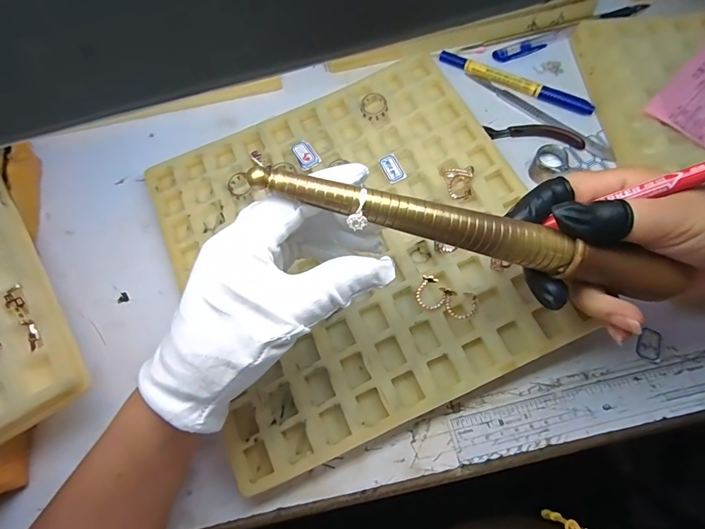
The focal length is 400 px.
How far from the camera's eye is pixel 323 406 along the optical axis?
255 mm

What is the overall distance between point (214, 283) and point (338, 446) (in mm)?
135

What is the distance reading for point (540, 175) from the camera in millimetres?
314

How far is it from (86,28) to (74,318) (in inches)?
12.54

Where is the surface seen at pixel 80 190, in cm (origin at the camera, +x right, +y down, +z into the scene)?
(-23.2, -6.3, 33.9)

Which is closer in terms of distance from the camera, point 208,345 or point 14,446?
point 208,345

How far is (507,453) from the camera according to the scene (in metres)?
0.254

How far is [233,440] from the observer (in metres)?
0.251

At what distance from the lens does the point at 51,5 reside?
392 millimetres

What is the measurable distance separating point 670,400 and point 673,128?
206 millimetres

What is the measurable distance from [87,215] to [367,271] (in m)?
0.276

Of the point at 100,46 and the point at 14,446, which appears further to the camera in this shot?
the point at 100,46

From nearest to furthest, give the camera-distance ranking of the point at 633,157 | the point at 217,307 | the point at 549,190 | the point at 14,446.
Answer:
the point at 217,307 < the point at 549,190 < the point at 14,446 < the point at 633,157

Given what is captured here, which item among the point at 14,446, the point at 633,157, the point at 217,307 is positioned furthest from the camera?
the point at 633,157

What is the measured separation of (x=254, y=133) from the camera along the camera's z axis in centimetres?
34.0

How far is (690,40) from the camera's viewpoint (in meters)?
0.350

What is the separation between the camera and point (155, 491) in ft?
0.680

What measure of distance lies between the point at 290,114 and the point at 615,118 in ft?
0.892

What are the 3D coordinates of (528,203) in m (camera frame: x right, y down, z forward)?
(0.095, -0.033, 0.216)

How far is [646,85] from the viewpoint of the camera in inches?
13.05

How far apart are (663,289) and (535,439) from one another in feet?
0.390

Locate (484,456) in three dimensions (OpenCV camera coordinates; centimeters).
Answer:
(8.4, 12.3, 25.4)
